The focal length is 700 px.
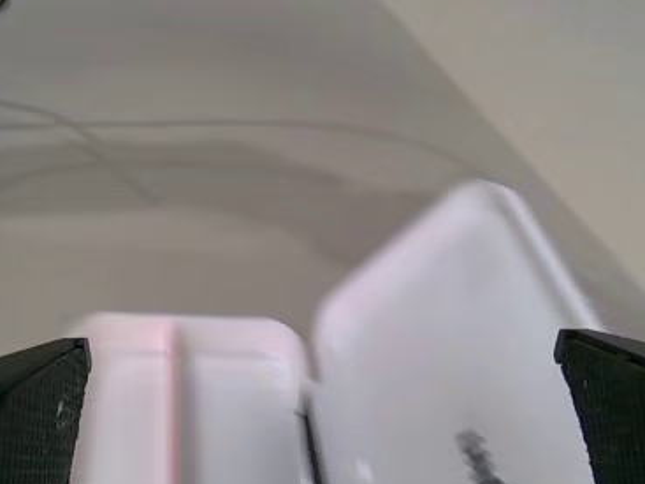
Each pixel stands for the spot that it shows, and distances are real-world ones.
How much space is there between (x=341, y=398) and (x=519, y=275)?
3.07 inches

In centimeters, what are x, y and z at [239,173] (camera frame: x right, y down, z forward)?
(-4.6, -3.7, 38.1)

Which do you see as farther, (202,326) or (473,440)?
(202,326)

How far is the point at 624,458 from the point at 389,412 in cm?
14.5

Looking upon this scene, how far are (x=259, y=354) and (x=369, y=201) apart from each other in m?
0.134

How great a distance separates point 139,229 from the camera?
0.329 m

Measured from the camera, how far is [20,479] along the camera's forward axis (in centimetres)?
7.0

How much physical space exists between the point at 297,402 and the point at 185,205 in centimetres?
13.1

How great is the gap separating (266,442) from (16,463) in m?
0.187

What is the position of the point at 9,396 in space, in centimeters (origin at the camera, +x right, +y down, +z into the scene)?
(-3.3, 1.6, 7.0)

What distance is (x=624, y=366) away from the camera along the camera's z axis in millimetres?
88

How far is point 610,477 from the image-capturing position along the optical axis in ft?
0.291

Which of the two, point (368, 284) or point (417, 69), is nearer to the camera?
point (368, 284)

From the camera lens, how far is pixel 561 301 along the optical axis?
0.641 feet

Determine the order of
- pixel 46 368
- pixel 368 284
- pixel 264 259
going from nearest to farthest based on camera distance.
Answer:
1. pixel 46 368
2. pixel 368 284
3. pixel 264 259

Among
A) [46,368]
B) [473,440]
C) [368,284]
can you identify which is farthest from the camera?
[368,284]

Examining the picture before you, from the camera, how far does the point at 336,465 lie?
23.7 cm

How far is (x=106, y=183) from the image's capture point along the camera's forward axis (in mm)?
352

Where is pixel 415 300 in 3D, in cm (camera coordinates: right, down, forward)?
(3.1, 2.0, 23.9)

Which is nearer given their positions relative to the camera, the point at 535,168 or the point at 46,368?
the point at 46,368

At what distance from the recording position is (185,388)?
262 mm

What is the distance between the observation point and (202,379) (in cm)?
26.7
